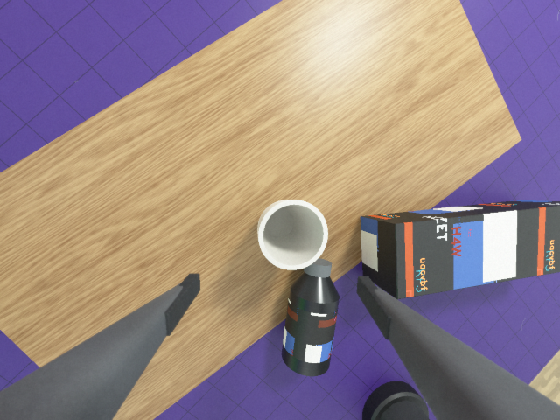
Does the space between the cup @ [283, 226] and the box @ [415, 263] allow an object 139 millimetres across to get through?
no

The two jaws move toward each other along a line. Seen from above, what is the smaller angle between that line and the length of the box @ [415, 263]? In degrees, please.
5

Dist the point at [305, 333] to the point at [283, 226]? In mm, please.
116

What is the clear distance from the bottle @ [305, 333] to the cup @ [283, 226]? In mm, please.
23

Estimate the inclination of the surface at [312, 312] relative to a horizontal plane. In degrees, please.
18

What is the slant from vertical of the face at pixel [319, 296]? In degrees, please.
55

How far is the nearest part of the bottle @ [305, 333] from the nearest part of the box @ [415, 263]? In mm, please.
47

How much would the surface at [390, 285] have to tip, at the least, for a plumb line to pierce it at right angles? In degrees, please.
90

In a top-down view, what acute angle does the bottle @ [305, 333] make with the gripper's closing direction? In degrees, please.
84

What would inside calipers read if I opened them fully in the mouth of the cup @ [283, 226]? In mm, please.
51

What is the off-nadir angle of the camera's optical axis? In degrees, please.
10

